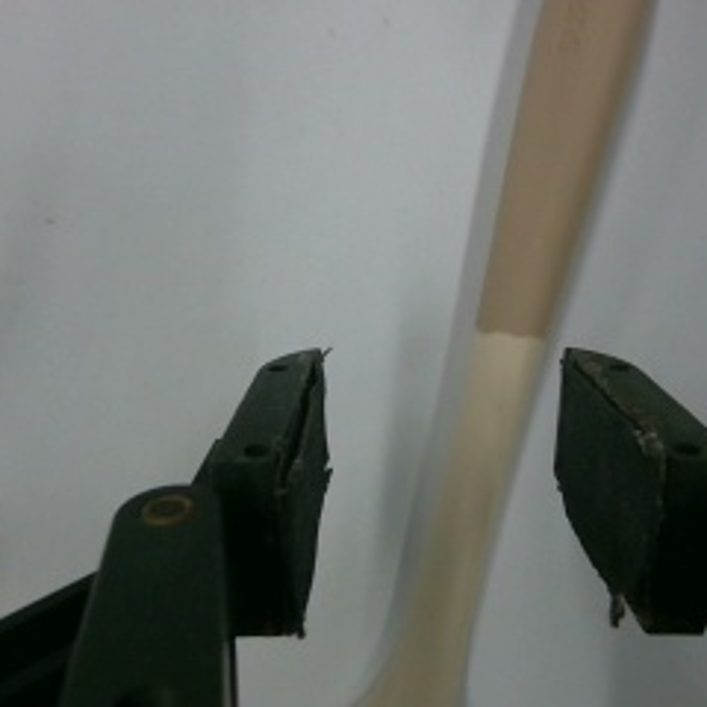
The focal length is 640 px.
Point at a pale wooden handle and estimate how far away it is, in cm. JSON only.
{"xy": [587, 33], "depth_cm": 15.4}
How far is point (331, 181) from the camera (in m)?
0.154
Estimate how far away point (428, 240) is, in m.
0.151
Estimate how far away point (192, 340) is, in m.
0.152
